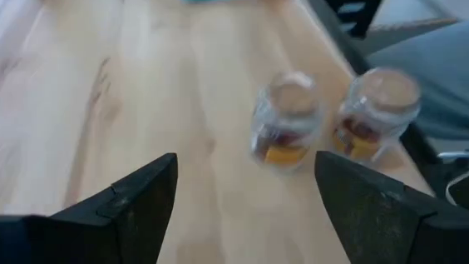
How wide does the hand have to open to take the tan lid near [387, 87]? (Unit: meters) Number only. 0.032
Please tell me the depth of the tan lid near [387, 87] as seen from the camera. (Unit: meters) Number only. 0.154
